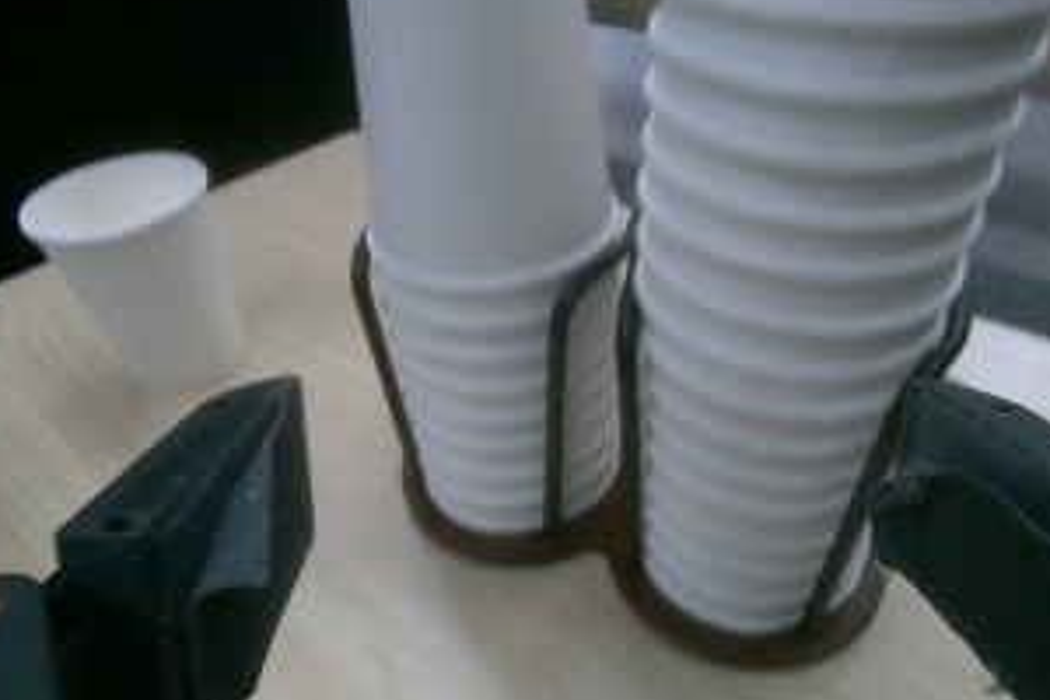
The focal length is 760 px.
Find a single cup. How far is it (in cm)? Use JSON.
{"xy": [138, 260], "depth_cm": 35.8}
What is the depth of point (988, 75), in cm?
15.2
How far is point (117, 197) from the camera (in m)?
0.400
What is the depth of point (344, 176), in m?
0.618
